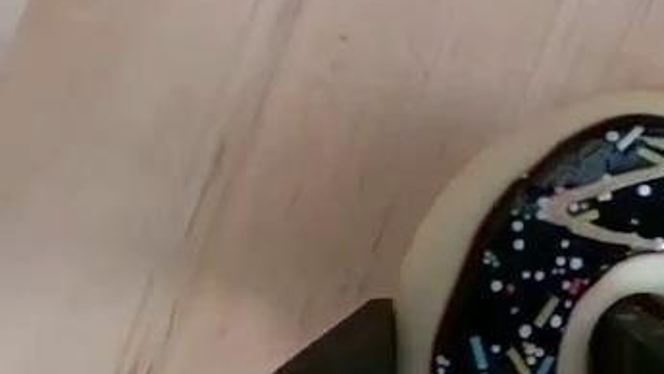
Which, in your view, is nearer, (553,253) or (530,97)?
(553,253)

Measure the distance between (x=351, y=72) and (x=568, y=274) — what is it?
0.180 ft

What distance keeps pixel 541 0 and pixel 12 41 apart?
96 millimetres

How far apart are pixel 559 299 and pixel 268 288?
0.055 meters

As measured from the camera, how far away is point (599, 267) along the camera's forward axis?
0.087 m

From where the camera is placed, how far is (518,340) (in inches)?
3.47

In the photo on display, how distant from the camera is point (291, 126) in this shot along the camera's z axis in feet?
0.390

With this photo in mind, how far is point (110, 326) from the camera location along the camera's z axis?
12.3 cm

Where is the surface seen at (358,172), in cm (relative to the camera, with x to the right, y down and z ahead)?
(0.6, -0.3, 11.8)

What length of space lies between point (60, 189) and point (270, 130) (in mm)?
39

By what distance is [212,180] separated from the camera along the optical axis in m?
0.120

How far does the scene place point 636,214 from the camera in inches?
3.38

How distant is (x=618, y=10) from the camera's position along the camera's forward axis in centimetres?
11.4

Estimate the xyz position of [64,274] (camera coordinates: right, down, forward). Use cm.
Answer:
(-4.8, 1.6, 12.3)

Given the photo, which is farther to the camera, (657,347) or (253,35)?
(253,35)

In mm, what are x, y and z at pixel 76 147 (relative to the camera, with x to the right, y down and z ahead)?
(-45, -7, 122)

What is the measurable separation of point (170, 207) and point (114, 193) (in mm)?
10

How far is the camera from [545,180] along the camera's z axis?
0.289ft

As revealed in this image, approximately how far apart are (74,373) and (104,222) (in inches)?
1.13

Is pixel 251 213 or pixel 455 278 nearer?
pixel 455 278

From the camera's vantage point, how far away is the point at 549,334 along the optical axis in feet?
0.288
